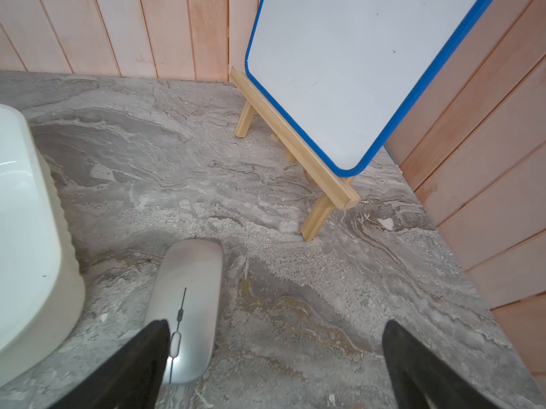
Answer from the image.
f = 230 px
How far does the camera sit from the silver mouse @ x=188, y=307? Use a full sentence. The silver mouse @ x=188, y=307 is at a depth of 19.9 centimeters.
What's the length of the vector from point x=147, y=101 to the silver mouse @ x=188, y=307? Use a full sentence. Taking depth into account, point x=147, y=101 and the silver mouse @ x=188, y=307 are 32.5 centimeters apart.
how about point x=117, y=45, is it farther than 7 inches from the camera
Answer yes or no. Yes.
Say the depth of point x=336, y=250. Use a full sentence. Seen from the camera, point x=336, y=250 lies at a depth of 26.6 centimeters.
